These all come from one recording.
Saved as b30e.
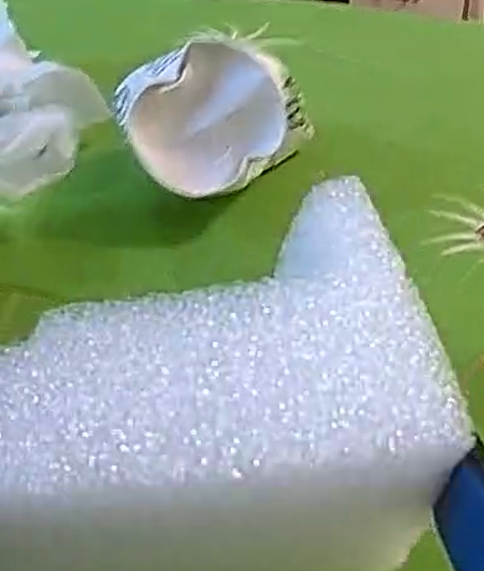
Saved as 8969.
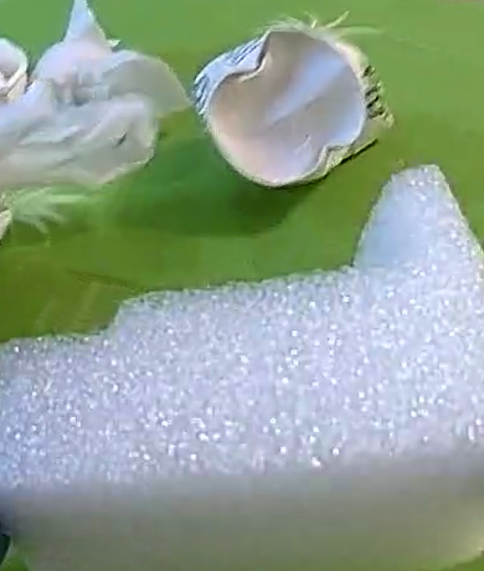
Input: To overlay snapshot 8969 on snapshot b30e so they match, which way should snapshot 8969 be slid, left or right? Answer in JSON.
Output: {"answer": "left"}
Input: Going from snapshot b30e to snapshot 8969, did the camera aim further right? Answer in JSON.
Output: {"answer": "no"}
